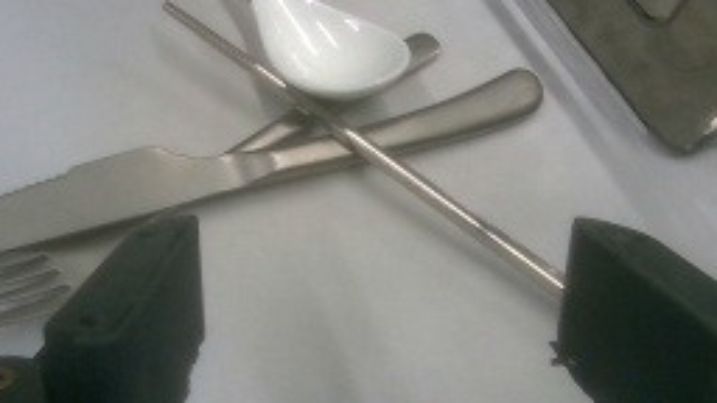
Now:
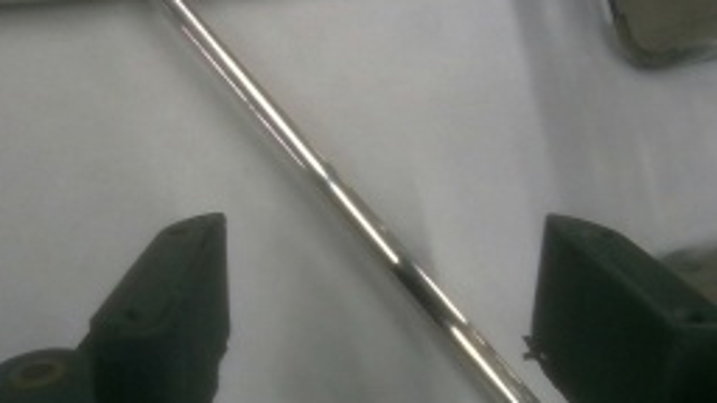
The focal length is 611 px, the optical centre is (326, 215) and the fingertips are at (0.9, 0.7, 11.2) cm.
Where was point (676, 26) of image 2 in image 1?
[690, 126]
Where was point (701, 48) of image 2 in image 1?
[709, 136]
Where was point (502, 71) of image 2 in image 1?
[590, 175]
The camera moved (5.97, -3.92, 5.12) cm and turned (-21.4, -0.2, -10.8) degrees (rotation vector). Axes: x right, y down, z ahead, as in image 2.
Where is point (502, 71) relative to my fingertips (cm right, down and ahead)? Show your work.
In image 1: (590, 175)
Lens distortion: small
With the camera's turn undone = (590, 175) rotated by (21.4, 0.2, 10.8) degrees = (641, -12)
Parallax in x = 641 − 502 = 139 px
Pixels from centre = 641 − 326 = 315 px
Depth = (focal length × move right − pixels from centre × move ahead) / parallax = (611 × 5.97 − 315 × 5.12) / 139 = (3647.67 − 1612.8) / 139 = 2034.87 / 139 = 14.6 cm
Right of the camera = (x − centre x) × depth / focal length = (502 − 326) × 14.6 / 611 = 4.2 cm
Down from the camera = (y − centre y) × depth / focal length = (71 − 215) × 14.6 / 611 = -3.4 cm
Offset = (right, down, depth) − fingertips = (4.2, -3.4, 14.6) − (0.9, 0.7, 11.2) = (3.3, -4.1, 3.4) cm
Would closing now pinch that exact spot? no
